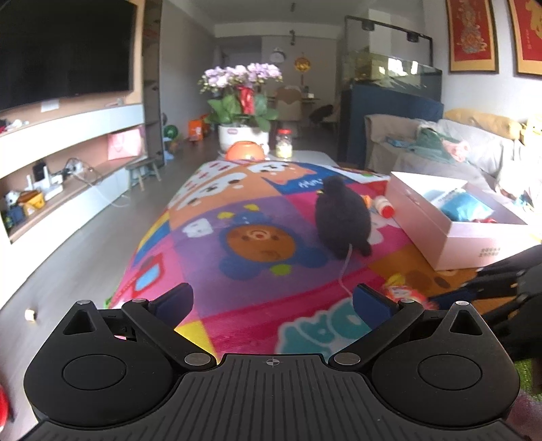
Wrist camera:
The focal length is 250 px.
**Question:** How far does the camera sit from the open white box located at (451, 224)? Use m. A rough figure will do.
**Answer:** 0.23 meters

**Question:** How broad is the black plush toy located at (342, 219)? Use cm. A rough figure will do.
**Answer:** 6 centimeters

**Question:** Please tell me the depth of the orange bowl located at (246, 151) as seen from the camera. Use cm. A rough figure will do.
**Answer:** 89 centimeters

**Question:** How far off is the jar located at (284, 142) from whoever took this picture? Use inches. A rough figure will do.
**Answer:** 48 inches

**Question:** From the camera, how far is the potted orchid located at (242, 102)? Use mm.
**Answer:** 1107 millimeters

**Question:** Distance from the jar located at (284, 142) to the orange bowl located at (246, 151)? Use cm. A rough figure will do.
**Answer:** 39 centimeters

